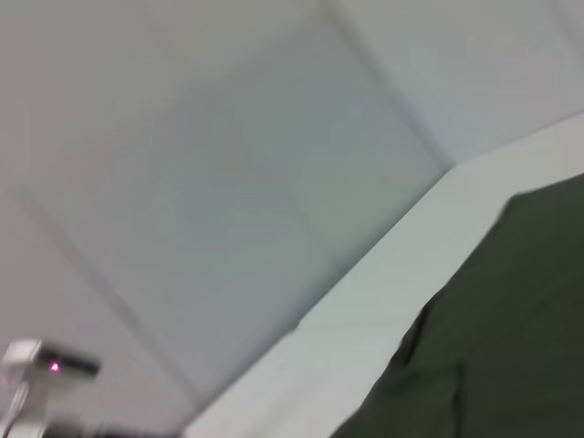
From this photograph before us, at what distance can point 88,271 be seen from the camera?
2.852 ft

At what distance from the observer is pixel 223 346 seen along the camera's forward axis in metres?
0.945

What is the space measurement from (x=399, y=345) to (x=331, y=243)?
0.450 metres

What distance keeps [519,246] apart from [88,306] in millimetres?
629

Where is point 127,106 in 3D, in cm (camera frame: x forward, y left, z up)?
(94.1, 28.8, 19.3)

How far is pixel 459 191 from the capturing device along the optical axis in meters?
1.079

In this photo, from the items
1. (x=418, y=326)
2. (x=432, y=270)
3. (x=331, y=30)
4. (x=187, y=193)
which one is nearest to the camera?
(x=418, y=326)

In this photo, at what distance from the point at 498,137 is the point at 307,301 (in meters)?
0.526

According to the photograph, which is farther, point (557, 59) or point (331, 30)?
point (331, 30)

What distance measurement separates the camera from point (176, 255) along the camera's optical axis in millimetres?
938

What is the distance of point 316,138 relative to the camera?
112.0 centimetres

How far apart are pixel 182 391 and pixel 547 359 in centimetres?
60.8

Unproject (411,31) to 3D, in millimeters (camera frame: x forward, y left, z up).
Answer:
(1123, -231, 382)

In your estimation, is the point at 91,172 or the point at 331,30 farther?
the point at 331,30

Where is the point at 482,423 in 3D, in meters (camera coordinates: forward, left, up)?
(0.447, -0.148, -0.163)

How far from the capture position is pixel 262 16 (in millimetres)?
1100

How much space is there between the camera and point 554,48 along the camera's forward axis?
0.971 meters

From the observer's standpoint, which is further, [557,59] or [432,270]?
[557,59]

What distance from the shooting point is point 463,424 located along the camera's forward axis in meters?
0.460

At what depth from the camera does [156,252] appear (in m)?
0.923

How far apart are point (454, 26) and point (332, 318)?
604 mm

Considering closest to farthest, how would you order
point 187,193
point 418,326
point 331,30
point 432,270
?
point 418,326 → point 432,270 → point 187,193 → point 331,30

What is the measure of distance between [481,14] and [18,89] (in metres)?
0.799
